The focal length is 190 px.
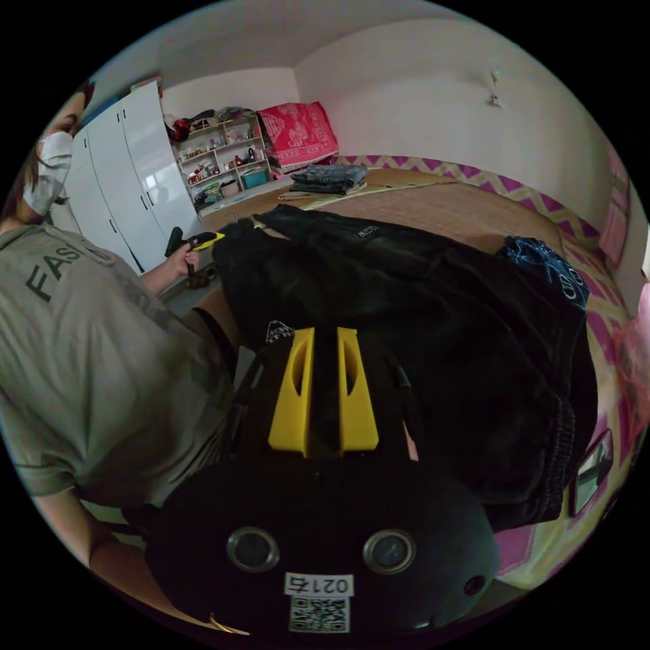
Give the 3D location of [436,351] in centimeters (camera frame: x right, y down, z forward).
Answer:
(16.0, 2.9, 24.8)

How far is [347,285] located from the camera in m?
0.38

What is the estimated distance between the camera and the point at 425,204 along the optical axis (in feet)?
2.51

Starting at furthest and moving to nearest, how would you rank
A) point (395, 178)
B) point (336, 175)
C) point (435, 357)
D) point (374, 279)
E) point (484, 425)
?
point (395, 178)
point (336, 175)
point (374, 279)
point (435, 357)
point (484, 425)

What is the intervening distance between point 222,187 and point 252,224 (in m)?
2.66

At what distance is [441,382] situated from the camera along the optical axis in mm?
225

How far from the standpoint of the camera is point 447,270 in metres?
0.38

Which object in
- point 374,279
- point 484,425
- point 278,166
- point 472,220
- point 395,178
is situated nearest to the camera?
point 484,425

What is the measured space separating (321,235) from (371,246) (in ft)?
0.60

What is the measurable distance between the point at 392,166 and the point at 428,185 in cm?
133.3

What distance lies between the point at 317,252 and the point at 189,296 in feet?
8.96

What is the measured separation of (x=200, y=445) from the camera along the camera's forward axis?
316 millimetres

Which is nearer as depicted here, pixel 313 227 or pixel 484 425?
pixel 484 425

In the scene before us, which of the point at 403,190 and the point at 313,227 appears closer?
the point at 313,227

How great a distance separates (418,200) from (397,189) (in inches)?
10.50

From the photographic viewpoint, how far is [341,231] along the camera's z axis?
23.12 inches

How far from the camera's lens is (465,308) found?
0.857 feet

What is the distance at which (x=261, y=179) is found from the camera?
8.149 ft

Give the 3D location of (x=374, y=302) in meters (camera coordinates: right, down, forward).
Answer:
(0.086, -0.051, 0.330)

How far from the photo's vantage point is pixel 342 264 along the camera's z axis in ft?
1.41

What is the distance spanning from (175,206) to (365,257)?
284.1cm

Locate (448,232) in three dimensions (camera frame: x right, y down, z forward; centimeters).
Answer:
(42.8, -34.3, 53.4)
